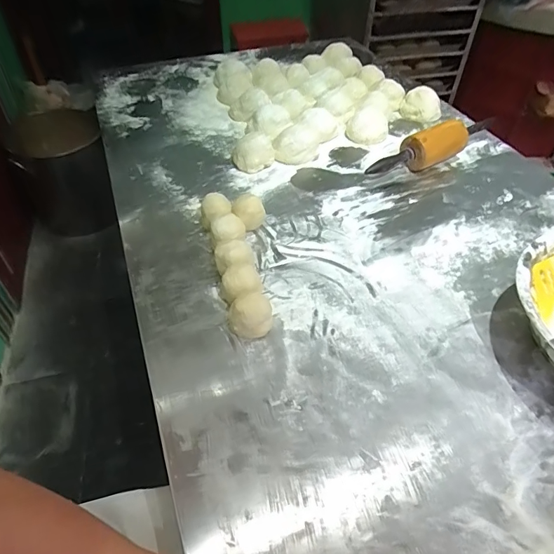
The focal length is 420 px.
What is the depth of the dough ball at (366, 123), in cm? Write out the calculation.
Endpoints: (346, 126), (388, 126)
Actual size ≈ 9.3 cm
Size in the image = 388 - 346 = 42 px
Distance from the camera = focal length * actual size / size in the image = 420 * 9.3 / 42 = 93.0 cm
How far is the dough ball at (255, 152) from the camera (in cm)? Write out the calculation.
Endpoints: (231, 152), (274, 152)
Actual size ≈ 8.4 cm
Size in the image = 274 - 231 = 43 px
Distance from the camera = focal length * actual size / size in the image = 420 * 8.4 / 43 = 82.0 cm
